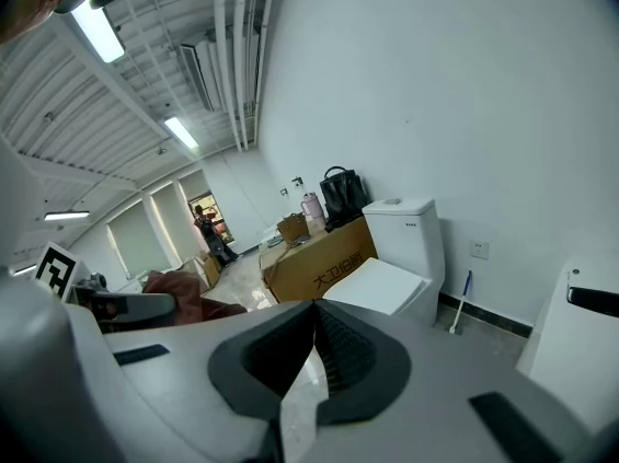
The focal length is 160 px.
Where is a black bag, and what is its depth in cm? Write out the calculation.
Position in the image: (344, 192)
Opposite edges: (324, 199), (365, 193)
Size in the image = sqrt((365 - 324)^2 + (199 - 193)^2) = 41 px
True size: about 26.7 cm
Depth = focal length * true size / size in the image = 160 * 26.7 / 41 = 104.2 cm
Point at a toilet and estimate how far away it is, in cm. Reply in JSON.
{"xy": [400, 282], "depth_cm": 63.3}
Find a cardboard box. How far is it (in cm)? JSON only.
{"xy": [302, 274], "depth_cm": 88.5}
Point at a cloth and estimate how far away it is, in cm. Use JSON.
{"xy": [183, 285], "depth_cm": 17.3}
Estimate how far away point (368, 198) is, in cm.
111.7
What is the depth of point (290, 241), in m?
1.088
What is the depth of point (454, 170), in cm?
53.6
